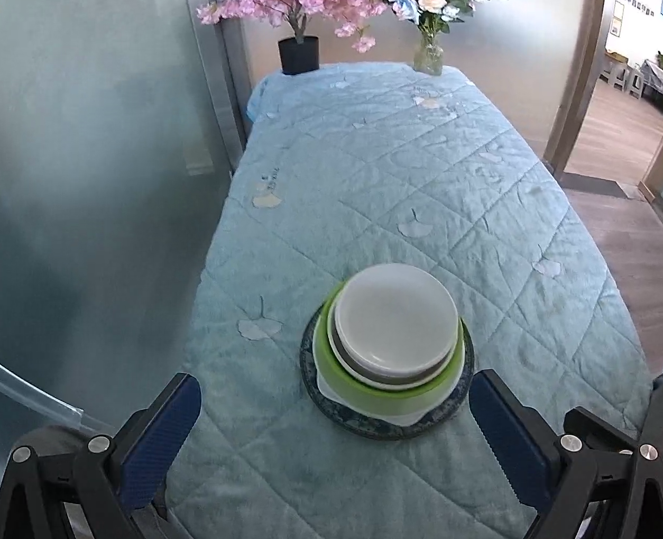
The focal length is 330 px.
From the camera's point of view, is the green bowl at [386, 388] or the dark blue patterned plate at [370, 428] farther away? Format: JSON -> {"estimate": "dark blue patterned plate"}
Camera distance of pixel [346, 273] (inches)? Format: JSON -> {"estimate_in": 15.4}
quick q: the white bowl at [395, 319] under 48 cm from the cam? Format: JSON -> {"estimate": true}
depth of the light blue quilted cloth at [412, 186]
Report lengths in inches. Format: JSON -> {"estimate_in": 19.3}
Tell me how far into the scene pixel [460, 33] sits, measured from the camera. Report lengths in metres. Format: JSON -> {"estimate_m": 0.836}
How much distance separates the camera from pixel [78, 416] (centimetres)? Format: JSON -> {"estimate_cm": 32.8}
